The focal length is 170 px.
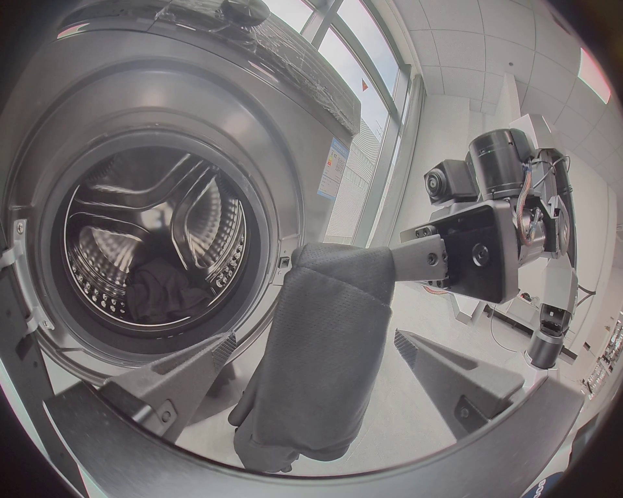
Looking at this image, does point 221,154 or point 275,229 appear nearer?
point 221,154

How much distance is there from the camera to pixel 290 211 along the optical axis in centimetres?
27.8

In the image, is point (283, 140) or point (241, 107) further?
point (283, 140)

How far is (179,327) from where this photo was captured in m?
0.24

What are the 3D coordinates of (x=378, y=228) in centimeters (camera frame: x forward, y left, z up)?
(201.2, -84.2, 25.1)

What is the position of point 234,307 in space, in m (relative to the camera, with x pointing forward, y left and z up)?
(0.281, 0.139, -0.108)

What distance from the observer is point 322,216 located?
0.34 meters

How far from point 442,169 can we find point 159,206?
0.52 meters

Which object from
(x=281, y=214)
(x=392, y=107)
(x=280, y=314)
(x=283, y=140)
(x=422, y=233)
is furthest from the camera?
(x=392, y=107)

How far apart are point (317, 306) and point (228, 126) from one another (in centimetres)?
21.0

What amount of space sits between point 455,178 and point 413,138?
2.45 m

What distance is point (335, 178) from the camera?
1.061 feet

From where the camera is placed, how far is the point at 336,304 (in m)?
0.09

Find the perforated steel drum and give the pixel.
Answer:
[194, 208]

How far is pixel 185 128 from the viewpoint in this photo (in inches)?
4.91

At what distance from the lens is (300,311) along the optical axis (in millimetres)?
84

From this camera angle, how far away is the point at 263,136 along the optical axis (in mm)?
189

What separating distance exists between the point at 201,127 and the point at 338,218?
1.51m
